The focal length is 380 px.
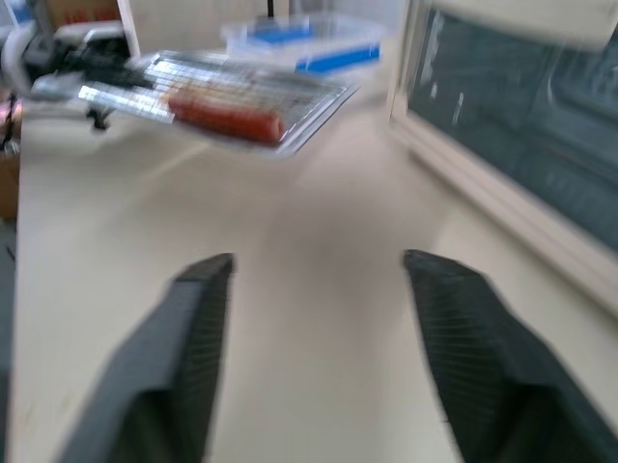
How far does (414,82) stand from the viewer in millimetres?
351

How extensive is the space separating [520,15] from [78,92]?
0.35 metres

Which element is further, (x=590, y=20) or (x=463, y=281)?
(x=590, y=20)

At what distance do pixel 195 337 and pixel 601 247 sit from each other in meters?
0.26

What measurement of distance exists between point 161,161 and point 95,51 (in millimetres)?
116

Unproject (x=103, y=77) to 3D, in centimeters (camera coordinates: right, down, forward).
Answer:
(-17.9, -13.8, 33.8)

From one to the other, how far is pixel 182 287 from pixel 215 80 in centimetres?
32.6

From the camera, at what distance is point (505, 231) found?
11.70 inches

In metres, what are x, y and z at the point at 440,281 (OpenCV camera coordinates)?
(0.029, 0.011, 0.080)

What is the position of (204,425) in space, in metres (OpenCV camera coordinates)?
(-0.019, 0.037, 0.073)

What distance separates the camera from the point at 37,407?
0.18 metres

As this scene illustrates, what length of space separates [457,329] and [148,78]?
1.185ft

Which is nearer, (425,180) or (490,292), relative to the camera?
(490,292)

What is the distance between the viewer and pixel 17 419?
0.579 ft

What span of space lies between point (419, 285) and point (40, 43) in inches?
15.53

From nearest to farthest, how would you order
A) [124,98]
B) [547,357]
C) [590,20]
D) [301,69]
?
[547,357], [590,20], [124,98], [301,69]

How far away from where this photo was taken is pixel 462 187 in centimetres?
31.8

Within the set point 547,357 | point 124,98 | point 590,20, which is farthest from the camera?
point 124,98

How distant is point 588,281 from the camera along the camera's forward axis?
23.8cm

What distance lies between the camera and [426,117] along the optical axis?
1.148ft

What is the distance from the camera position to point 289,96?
0.33 m

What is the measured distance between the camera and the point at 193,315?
2.69 inches

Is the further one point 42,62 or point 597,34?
point 42,62
